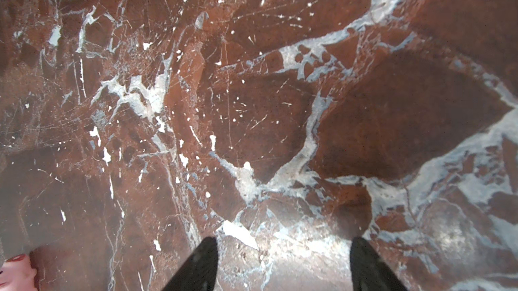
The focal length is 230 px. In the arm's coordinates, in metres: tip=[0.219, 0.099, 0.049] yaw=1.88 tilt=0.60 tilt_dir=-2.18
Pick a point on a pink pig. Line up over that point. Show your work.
Pink pig: pixel (10, 283)
Going straight down, the gripper lands at: (305, 210)
Error right in the image ≈ -0.276 m
Error up in the image ≈ -0.094 m
Image right, in the arm's axes = (cos(yaw), sin(yaw)) = (cos(1.88), sin(1.88)) = (-0.304, 0.953)
Image up, in the arm's axes = (-sin(yaw), cos(yaw)) = (-0.953, -0.304)
Move = error right × image right + error up × image up = -0.276 × (-0.304, 0.953) + (-0.094) × (-0.953, -0.304) = (0.173, -0.234) m
Target = tip + move = (0.219, 0.099) + (0.173, -0.234) = (0.392, -0.135) m
Distance to move = √(0.173² + (-0.234)²) = 0.291 m
Lined up already (within 0.02 m)? 0.291 ≥ 0.02, so no
